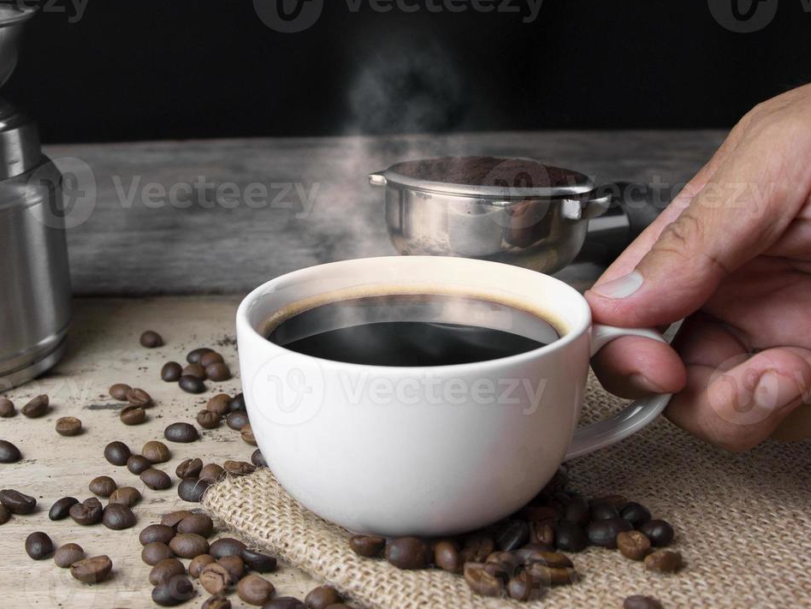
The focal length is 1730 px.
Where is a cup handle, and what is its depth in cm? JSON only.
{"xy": [627, 414], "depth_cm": 50.9}
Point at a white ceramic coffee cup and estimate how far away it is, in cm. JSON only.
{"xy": [424, 411], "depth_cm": 45.9}
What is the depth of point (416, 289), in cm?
52.8
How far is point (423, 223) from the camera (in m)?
0.679
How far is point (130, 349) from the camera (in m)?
0.689
